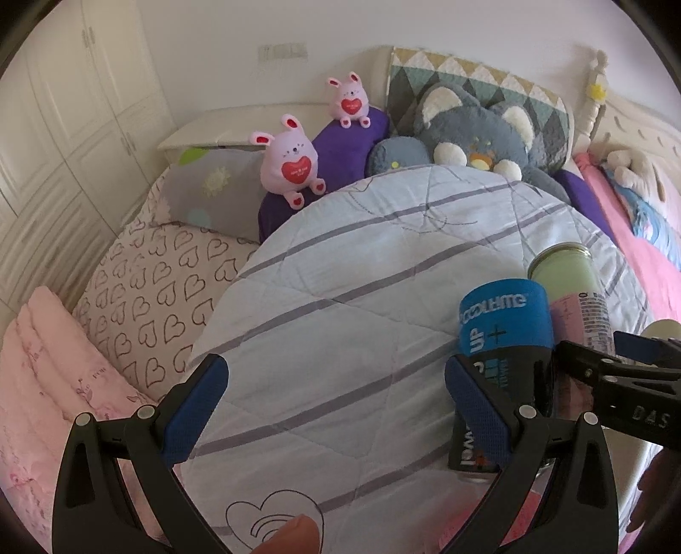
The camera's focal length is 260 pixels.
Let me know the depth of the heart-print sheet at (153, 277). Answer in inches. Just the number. 30.0
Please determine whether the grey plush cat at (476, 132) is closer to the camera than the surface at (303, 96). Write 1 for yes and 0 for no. 1
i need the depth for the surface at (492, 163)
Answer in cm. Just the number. 58.6
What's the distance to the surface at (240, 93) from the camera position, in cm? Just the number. 105.6
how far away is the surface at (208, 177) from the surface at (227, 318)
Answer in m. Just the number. 0.807
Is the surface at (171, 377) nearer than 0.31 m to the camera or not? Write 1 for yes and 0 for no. 0
